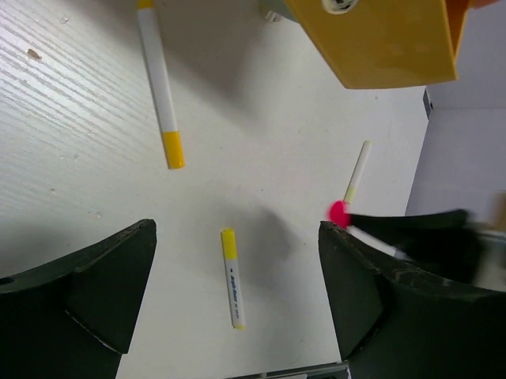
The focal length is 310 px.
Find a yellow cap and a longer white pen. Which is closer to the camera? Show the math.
Yellow cap: at (172, 146), depth ≈ 24.6 cm
Longer white pen: at (148, 23), depth ≈ 21.7 cm
Comparison: 21.7 < 24.6
Closer: longer white pen
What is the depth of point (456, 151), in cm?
85.1
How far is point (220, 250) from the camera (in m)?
0.316
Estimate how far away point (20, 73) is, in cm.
17.2
